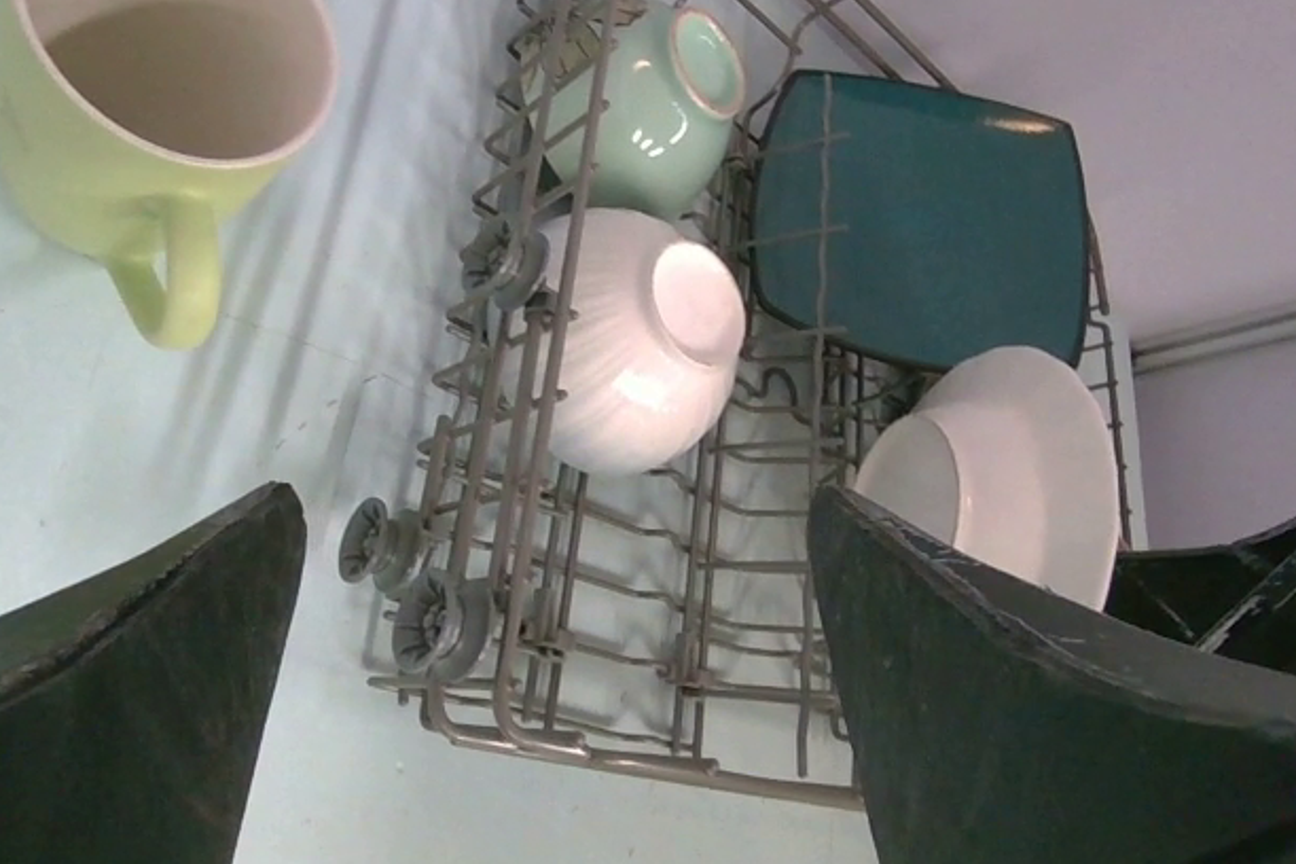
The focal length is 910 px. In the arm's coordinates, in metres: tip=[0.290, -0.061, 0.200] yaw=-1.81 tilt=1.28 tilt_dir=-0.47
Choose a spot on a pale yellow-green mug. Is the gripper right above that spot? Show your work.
Pale yellow-green mug: pixel (157, 92)
Where the gripper would land: (190, 604)
Gap right in the image: about -0.040 m
Gap up in the image: about 0.158 m
Image right, in the arm's axes = (cos(yaw), sin(yaw)) = (cos(-1.81), sin(-1.81)) = (-0.237, -0.972)
Image up, in the arm's axes = (-sin(yaw), cos(yaw)) = (0.972, -0.237)
Move = gap right * image right + gap up * image up = -0.040 * (-0.237, -0.972) + 0.158 * (0.972, -0.237) = (0.163, 0.001) m
New position = tip + move = (0.290, -0.061) + (0.163, 0.001) = (0.453, -0.060) m
Distance to move = sqrt(0.163^2 + 0.001^2) = 0.163 m
Lined up (within 0.02 m)? 0.163 >= 0.02, so no
